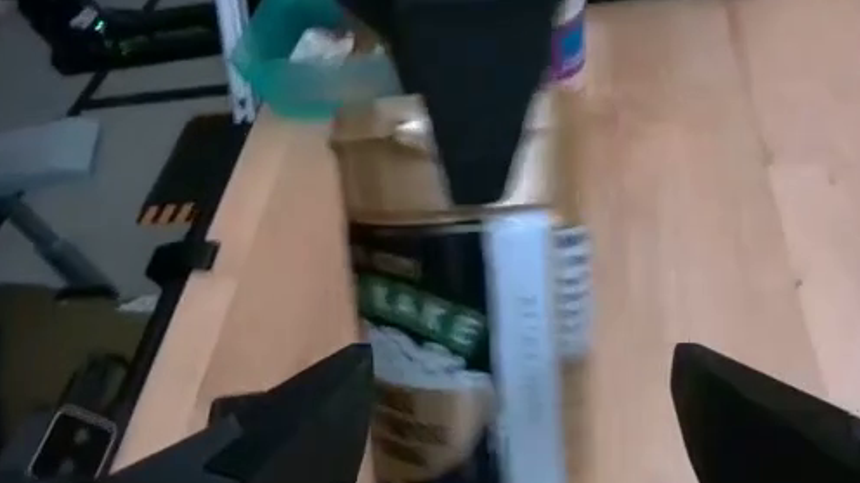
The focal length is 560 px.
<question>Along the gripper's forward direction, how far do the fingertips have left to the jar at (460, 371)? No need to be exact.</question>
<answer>8mm</answer>
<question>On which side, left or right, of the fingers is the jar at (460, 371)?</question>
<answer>left</answer>
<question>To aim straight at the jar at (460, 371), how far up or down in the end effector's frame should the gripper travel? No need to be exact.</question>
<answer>down: 6mm</answer>
